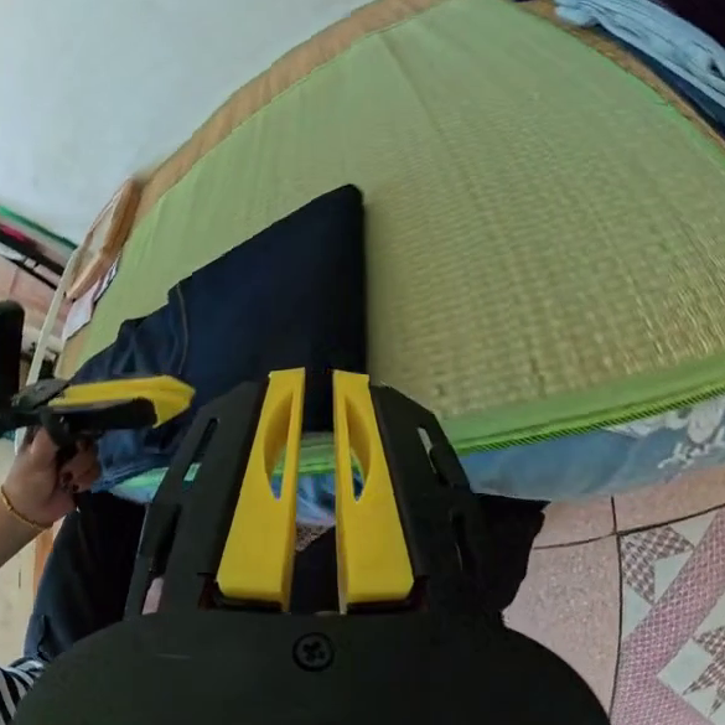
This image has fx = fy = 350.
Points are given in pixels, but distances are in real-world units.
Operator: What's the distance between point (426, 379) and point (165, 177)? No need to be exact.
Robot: Close to 124 cm.
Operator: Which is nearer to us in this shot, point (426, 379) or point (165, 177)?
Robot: Going with point (426, 379).
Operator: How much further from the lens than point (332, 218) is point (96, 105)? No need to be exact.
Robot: 46 cm.
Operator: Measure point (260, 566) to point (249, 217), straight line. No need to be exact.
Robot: About 61 cm, straight-line.
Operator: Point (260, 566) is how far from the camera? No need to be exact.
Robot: It's roughly 6 cm from the lens.
